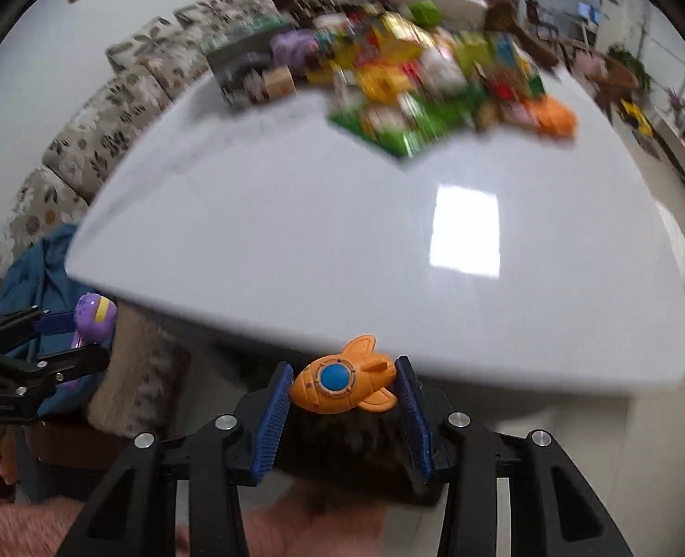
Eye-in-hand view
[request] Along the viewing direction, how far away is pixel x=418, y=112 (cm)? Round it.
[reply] 23 centimeters.
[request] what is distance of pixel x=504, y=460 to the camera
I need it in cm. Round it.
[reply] 6 centimeters.
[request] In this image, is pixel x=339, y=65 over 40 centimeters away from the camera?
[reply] No.
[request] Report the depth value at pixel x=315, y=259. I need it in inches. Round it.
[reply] 8 inches.
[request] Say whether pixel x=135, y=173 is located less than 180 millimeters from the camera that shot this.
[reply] No.
